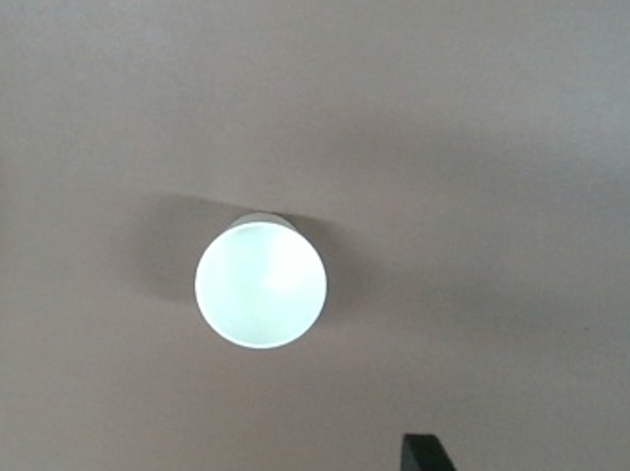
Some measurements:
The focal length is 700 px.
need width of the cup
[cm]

8 centimeters

